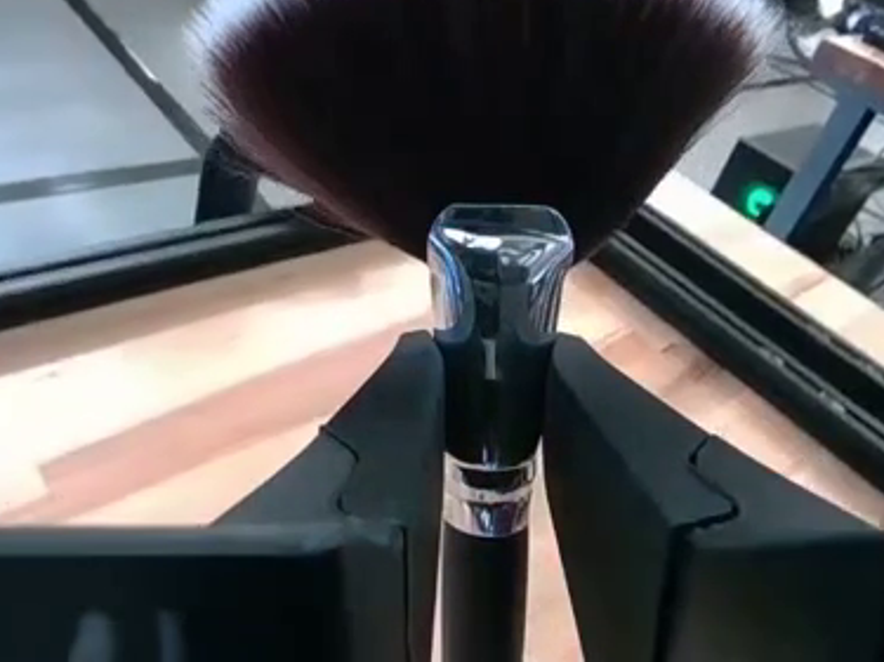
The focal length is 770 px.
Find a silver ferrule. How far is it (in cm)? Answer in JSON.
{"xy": [498, 246], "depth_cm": 9.0}
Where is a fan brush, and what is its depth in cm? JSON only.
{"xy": [477, 50], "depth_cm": 9.5}
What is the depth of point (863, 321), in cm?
49.3
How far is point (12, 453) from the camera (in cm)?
26.8
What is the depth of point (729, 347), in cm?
42.3
